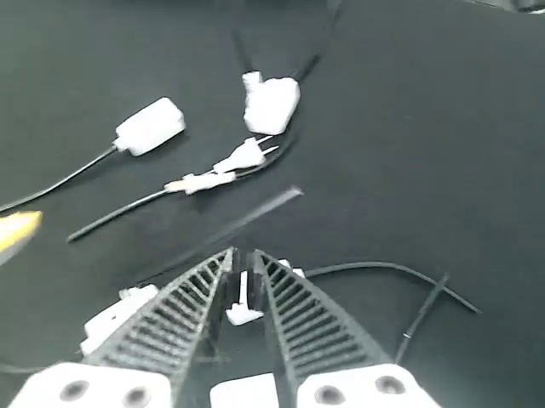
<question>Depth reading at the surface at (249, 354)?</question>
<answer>26 centimeters</answer>
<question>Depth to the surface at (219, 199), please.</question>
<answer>31 centimeters</answer>
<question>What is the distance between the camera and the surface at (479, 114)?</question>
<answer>31 centimeters</answer>
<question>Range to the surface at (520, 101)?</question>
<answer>32 centimeters</answer>
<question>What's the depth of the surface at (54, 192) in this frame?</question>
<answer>33 centimeters</answer>
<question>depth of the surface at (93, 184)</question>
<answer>32 centimeters</answer>
